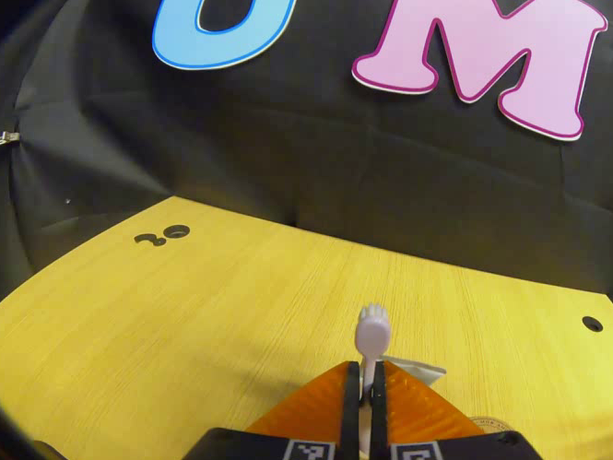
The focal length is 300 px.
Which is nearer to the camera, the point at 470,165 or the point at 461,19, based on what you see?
the point at 461,19

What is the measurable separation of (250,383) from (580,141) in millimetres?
582

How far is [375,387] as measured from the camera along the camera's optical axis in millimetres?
112

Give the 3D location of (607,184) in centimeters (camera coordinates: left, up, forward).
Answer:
(-48.1, 9.3, 28.7)

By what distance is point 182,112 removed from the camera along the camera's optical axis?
1.566 ft

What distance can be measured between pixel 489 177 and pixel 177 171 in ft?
1.93

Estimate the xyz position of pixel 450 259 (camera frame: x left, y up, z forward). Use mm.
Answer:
(-262, -62, 492)

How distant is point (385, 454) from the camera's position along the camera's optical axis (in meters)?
0.07

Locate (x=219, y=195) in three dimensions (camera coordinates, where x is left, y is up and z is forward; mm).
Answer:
(179, 78, 585)

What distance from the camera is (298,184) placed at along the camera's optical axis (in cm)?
50.6

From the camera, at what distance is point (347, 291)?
416 mm

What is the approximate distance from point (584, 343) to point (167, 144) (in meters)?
0.89

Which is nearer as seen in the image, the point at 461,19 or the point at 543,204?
the point at 461,19

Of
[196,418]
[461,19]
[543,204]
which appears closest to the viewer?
[196,418]

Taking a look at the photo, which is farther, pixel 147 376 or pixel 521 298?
pixel 521 298

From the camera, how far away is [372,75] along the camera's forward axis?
35.6 cm

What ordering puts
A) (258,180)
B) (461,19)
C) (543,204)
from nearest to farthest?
(461,19), (543,204), (258,180)

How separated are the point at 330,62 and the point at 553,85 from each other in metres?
0.33

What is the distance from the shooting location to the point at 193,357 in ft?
0.93

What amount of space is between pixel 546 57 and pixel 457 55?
13.7 cm

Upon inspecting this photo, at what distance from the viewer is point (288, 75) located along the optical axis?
392 mm

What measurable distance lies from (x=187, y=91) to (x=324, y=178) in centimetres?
31.3

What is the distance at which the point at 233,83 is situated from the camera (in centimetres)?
42.1
